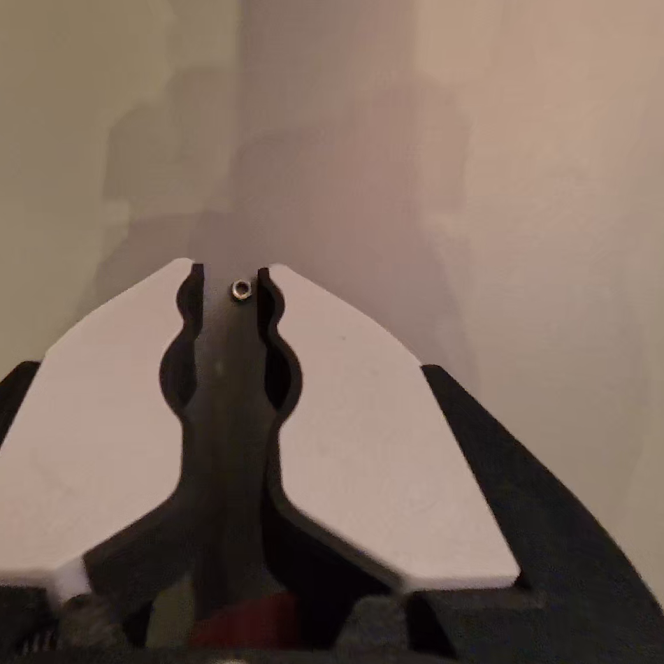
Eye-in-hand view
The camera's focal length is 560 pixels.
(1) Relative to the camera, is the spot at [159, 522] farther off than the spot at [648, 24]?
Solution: Nope
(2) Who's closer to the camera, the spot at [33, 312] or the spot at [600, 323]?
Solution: Should be the spot at [33, 312].
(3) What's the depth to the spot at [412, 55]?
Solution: Looks like 6.2 inches.
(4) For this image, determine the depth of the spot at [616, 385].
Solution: Somewhere near 6.2 inches.
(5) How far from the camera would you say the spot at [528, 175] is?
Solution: The camera is 6.3 inches from the spot at [528, 175].
